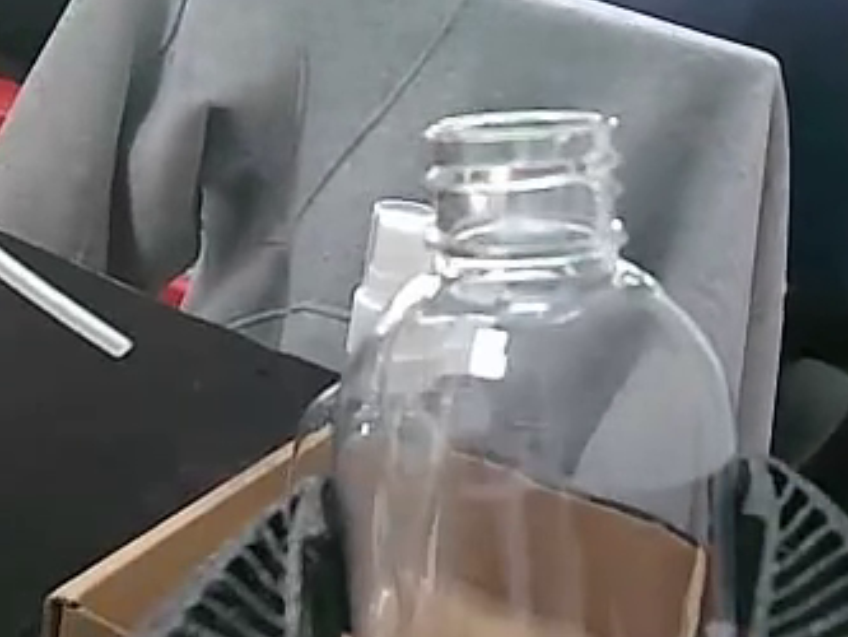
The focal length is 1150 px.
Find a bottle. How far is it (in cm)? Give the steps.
Location: (530, 414)
Edge pixels: (337, 517), (716, 517)
Size in pixels = 716 - 337 = 379 px
True size ≈ 4.0 cm
Distance from the camera = focal length × true size / size in pixels = 1150 × 4.0 / 379 = 12.1 cm
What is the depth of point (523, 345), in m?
0.12
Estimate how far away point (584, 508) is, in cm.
11.7
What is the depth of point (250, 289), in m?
0.70
